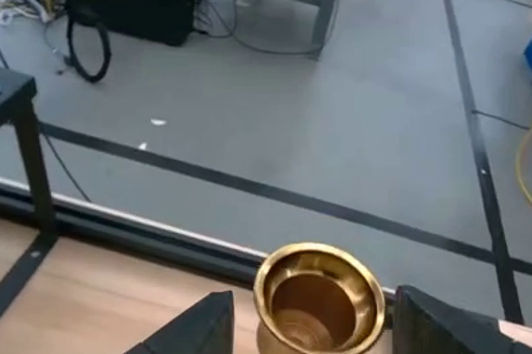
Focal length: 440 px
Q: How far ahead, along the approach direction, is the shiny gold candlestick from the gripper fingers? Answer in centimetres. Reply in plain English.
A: Close to 0.9 cm.
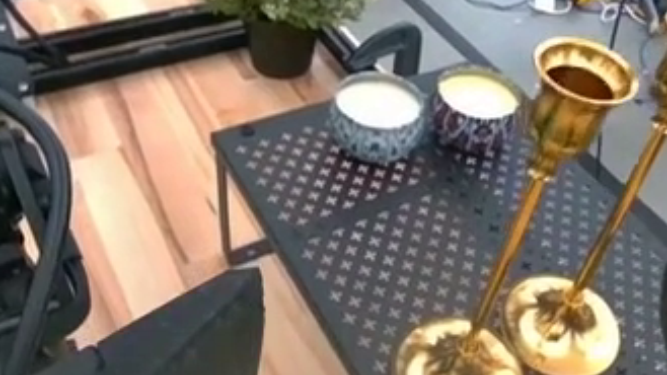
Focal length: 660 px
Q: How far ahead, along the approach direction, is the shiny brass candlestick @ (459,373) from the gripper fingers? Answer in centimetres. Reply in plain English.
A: Close to 17.2 cm.
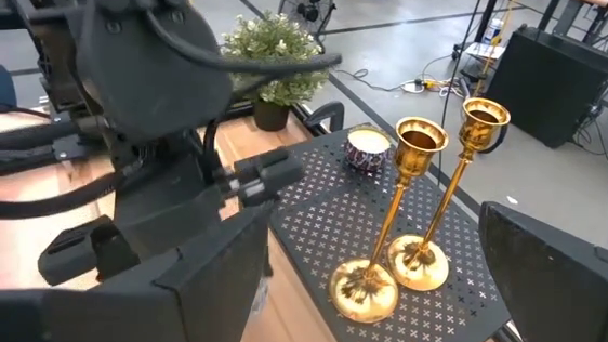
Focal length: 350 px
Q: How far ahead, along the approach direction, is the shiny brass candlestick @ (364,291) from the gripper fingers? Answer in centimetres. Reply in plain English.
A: Close to 16.4 cm.
